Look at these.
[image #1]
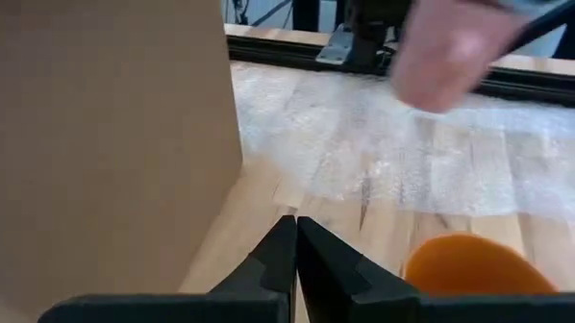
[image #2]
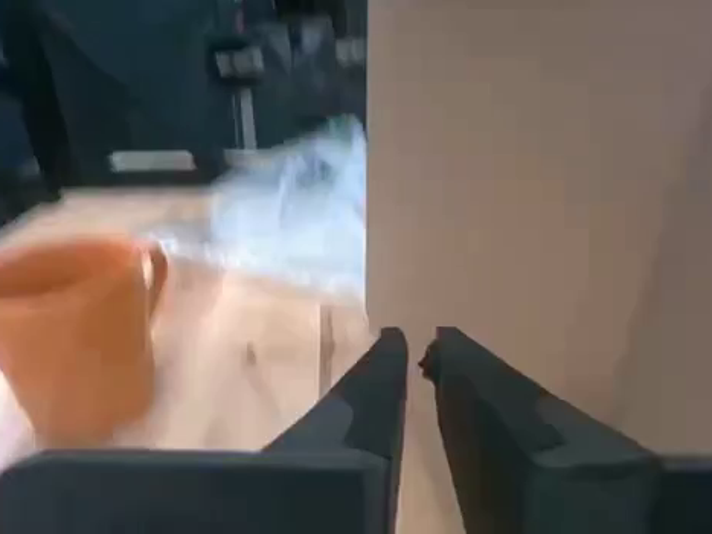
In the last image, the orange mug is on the left.
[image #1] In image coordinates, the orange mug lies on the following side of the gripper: right.
